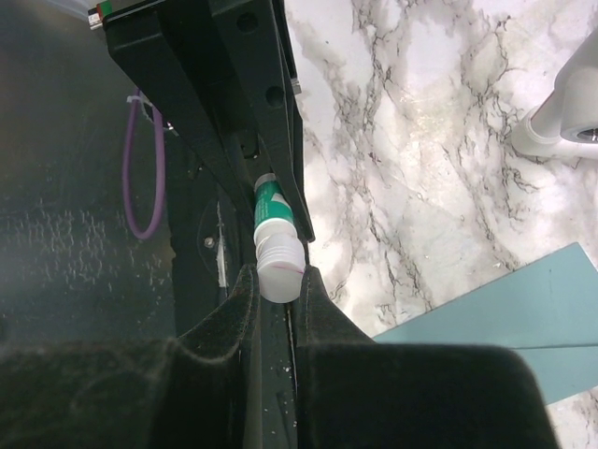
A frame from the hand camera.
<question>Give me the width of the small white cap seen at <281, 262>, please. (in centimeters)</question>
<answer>Roughly 1.7 centimeters</answer>
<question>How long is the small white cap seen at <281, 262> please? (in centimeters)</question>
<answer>Roughly 2.8 centimeters</answer>
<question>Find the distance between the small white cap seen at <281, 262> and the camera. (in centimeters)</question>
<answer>Roughly 13.3 centimeters</answer>
